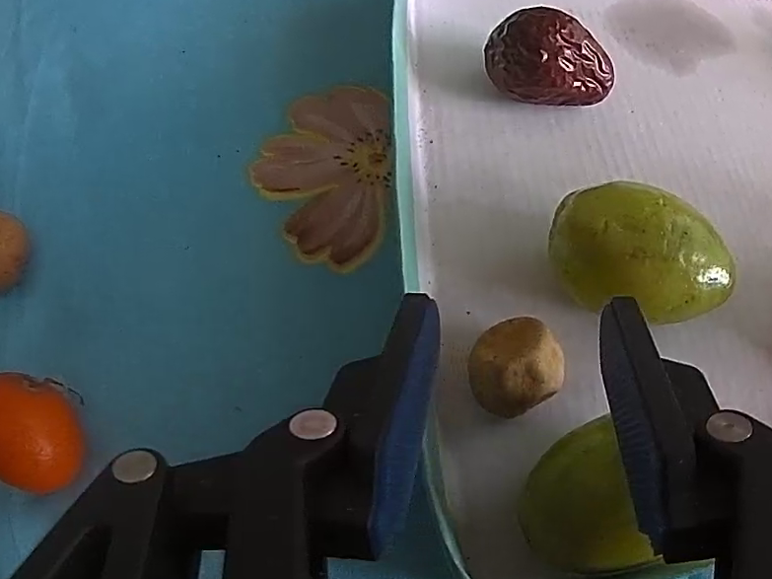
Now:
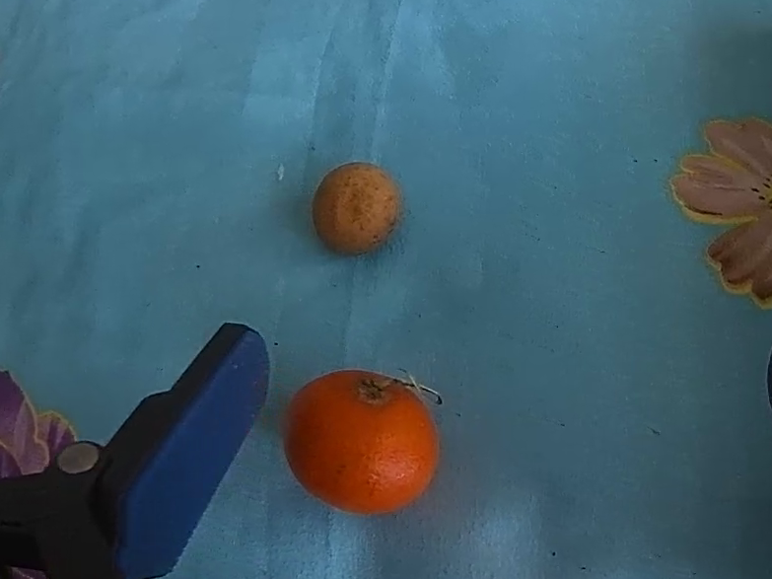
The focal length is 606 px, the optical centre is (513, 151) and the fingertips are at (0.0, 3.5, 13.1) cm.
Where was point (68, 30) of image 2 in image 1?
out of view
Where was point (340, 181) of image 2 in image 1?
out of view
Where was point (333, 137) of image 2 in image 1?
out of view
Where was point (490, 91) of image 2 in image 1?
[103, 121]
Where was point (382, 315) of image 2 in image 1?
[27, 337]
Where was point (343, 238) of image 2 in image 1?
out of view
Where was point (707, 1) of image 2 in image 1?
out of view
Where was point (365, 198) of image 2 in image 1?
out of view
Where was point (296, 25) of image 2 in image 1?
out of view
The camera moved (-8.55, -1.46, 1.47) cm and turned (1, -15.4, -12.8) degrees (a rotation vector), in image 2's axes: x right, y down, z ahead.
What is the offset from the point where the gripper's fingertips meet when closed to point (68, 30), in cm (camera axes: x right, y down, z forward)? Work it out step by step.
Match in image 1: out of view, so can't triangulate
Depth ≈ 21.5 cm
Right of the camera ≈ -20.1 cm
Down from the camera ≈ -5.5 cm
Offset = (right, down, depth) − fingertips = (-20.1, -5.5, 21.5) − (0.0, 3.5, 13.1) = (-20.1, -9.0, 8.4) cm
Between the fingers? no
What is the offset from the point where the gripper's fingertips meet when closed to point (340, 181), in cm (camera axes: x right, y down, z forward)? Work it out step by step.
Match in image 1: out of view, so can't triangulate
Depth ≈ 16.3 cm
Right of the camera = (x − centre x) × depth / focal length = (340 − 513) × 16.3 / 606 = -4.7 cm
Down from the camera = (y − centre y) × depth / focal length = (181 − 151) × 16.3 / 606 = 0.8 cm
Offset = (right, down, depth) − fingertips = (-4.7, 0.8, 16.3) − (0.0, 3.5, 13.1) = (-4.7, -2.7, 3.2) cm
Between the fingers? no
